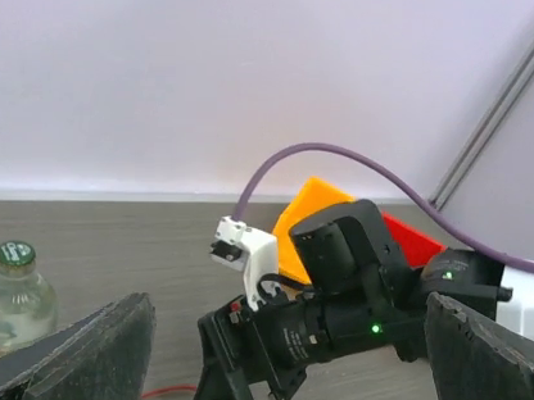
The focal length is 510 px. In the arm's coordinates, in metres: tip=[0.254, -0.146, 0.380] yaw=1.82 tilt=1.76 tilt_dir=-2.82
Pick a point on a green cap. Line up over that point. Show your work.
Green cap: pixel (14, 254)
Going straight down, the gripper lands: below the image
Offset right in the image ≈ -0.153 m
Offset up in the image ≈ 0.188 m
Image right, in the arm's axes = (cos(yaw), sin(yaw)) = (cos(1.82), sin(1.82)) = (-0.247, 0.969)
Image up, in the arm's axes = (-sin(yaw), cos(yaw)) = (-0.969, -0.247)
Move = offset right × image right + offset up × image up = -0.153 × (-0.247, 0.969) + 0.188 × (-0.969, -0.247) = (-0.144, -0.195) m
Goal = tip + move = (0.254, -0.146) + (-0.144, -0.195) = (0.110, -0.341) m
Distance to move = √((-0.144)² + (-0.195)²) = 0.242 m
Lined up already (within 0.02 m)? 0.242 ≥ 0.02, so no
